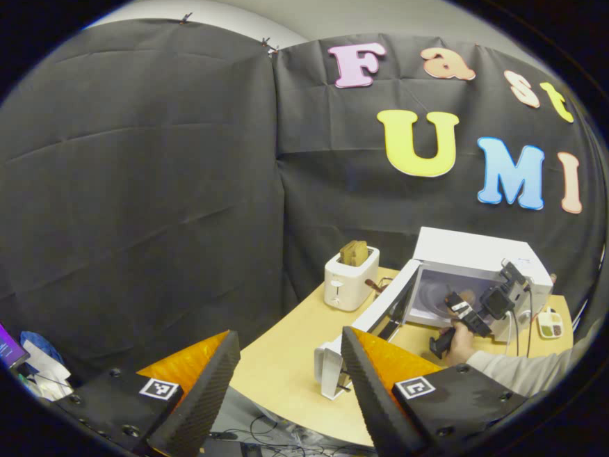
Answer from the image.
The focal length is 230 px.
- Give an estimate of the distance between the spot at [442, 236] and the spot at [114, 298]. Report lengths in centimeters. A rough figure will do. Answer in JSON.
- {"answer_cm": 112}
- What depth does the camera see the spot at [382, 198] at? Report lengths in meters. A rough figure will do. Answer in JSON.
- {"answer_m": 0.93}
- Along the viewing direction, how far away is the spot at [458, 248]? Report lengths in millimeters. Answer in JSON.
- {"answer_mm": 534}
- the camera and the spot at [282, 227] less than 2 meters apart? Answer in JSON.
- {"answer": true}
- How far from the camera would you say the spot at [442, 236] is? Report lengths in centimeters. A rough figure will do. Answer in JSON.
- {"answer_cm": 63}
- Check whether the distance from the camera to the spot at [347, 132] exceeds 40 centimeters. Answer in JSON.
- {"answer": true}
